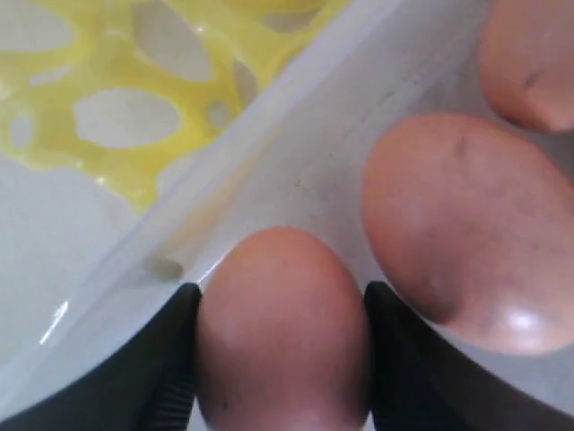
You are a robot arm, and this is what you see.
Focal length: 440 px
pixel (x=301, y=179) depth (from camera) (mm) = 136
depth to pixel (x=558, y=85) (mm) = 86
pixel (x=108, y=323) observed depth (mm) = 151
